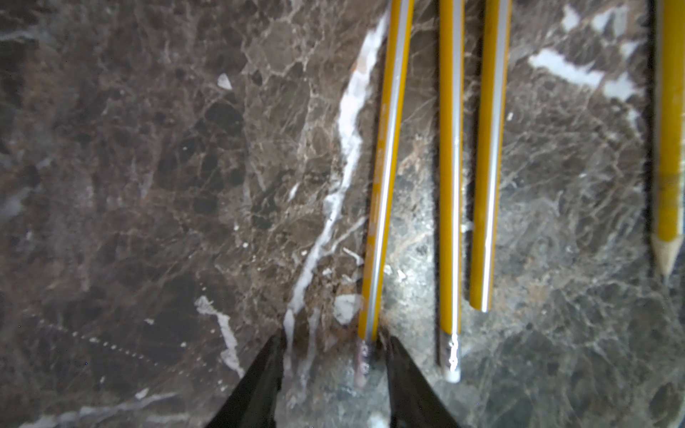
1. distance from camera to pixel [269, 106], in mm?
86 mm.
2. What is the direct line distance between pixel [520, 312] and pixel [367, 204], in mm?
75 mm.
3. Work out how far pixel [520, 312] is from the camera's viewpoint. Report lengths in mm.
97 mm.
